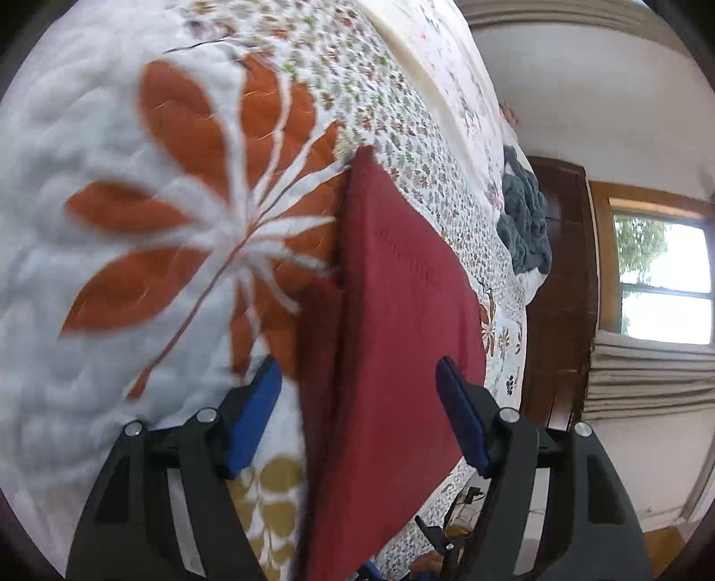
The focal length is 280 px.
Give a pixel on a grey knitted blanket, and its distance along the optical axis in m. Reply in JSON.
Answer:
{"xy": [525, 223], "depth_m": 0.920}

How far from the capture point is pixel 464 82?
50.7cm

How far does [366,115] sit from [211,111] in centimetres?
14.1

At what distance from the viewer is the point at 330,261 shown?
14.5 centimetres

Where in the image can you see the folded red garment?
(393, 339)

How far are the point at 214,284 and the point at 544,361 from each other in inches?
62.40

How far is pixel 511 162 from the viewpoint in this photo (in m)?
0.923

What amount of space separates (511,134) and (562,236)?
66.9cm

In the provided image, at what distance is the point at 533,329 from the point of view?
1263 millimetres

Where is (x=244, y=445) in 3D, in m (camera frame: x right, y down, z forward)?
(-0.036, 0.047, 0.072)

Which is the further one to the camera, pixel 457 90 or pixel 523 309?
pixel 523 309

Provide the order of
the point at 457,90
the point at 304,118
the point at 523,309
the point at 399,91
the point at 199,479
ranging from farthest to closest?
the point at 523,309 → the point at 457,90 → the point at 399,91 → the point at 304,118 → the point at 199,479

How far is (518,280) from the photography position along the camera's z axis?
101.8 centimetres

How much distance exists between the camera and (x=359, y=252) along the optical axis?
0.482 ft

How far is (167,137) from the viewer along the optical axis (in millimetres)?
62

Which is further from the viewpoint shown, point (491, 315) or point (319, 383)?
point (491, 315)

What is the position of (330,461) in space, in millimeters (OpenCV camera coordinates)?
(-15, 88, 125)

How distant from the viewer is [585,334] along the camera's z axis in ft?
3.784

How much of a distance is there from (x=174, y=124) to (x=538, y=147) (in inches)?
87.06
